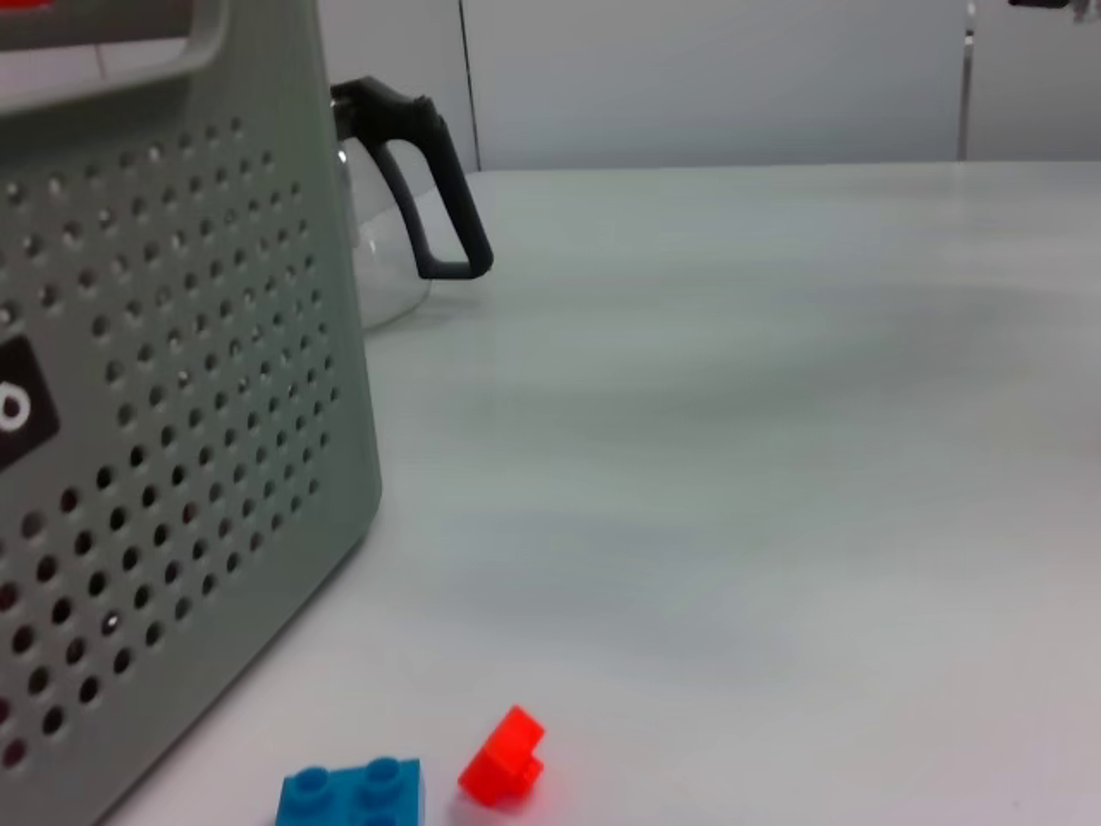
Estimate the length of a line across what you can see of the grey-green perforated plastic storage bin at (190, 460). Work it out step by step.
Physical size ≈ 16.3 cm
Opposite edges: (190, 43), (190, 723)
Size in pixels = 723 − 43 = 680 px
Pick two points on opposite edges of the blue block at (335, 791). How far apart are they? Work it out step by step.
Physical size ≈ 3.1 cm
Opposite edges: (282, 791), (422, 791)
Size in pixels = 422 − 282 = 140 px
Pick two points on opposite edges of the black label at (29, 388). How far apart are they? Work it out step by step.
Physical size ≈ 2.1 cm
Opposite edges: (29, 345), (29, 451)
Size in pixels = 451 − 345 = 106 px
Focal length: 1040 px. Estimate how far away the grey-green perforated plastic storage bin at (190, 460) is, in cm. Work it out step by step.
Depth = focal length × physical size ÷ size in pixels = 1040 × 16.3 ÷ 680 = 24.9 cm
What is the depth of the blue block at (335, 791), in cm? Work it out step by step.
Depth = focal length × physical size ÷ size in pixels = 1040 × 3.1 ÷ 140 = 23.0 cm
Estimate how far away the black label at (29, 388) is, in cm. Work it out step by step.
Depth = focal length × physical size ÷ size in pixels = 1040 × 2.1 ÷ 106 = 20.6 cm
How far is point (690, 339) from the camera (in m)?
0.493
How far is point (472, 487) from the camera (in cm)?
38.1
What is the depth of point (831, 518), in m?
0.340
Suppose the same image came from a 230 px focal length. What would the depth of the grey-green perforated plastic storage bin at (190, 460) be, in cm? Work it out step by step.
Depth = focal length × physical size ÷ size in pixels = 230 × 16.3 ÷ 680 = 5.5 cm
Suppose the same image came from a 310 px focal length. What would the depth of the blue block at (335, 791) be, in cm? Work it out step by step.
Depth = focal length × physical size ÷ size in pixels = 310 × 3.1 ÷ 140 = 6.9 cm
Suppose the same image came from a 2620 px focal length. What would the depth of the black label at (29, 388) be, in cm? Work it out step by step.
Depth = focal length × physical size ÷ size in pixels = 2620 × 2.1 ÷ 106 = 51.9 cm
